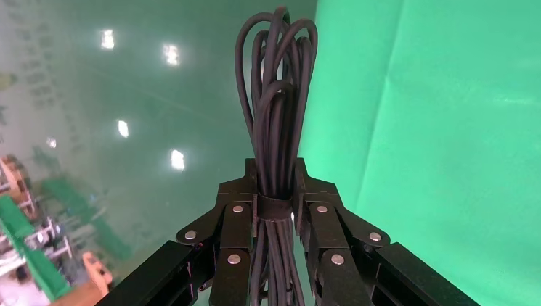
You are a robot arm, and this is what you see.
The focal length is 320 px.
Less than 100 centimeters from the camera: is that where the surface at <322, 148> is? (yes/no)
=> Yes
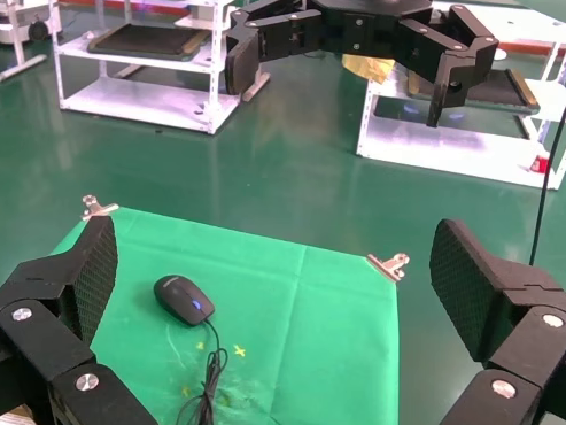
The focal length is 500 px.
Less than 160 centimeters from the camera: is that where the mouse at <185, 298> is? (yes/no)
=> Yes
